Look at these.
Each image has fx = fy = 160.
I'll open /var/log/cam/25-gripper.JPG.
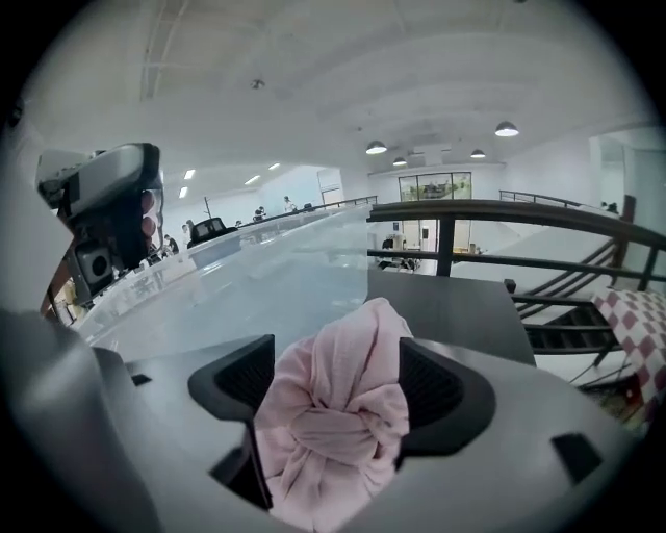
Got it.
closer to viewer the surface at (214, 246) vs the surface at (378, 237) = surface at (214, 246)
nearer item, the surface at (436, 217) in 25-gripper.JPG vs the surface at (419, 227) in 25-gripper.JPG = surface at (436, 217) in 25-gripper.JPG
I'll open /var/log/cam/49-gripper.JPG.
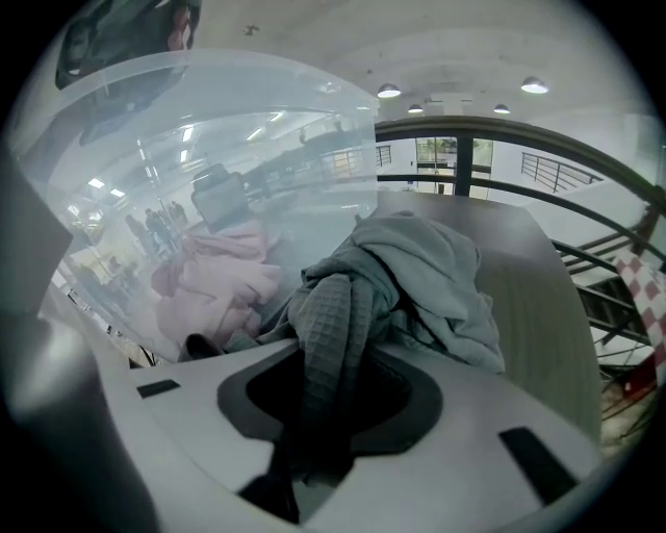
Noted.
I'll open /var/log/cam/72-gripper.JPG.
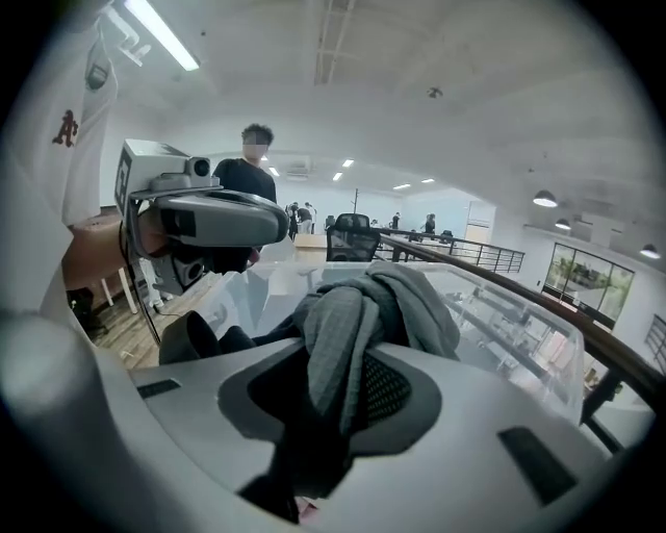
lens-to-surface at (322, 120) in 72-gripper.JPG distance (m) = 2.00
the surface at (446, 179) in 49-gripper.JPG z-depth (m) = 0.51
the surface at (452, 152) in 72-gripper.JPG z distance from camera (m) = 2.32
